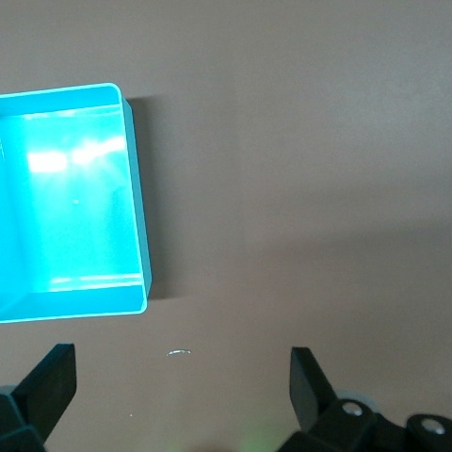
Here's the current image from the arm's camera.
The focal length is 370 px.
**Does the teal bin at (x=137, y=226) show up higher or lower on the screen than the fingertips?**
Higher.

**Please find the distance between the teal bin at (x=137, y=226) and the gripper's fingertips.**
14.9 in.

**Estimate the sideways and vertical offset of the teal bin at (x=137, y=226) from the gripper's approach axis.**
3.5 in left, then 1.4 in up.

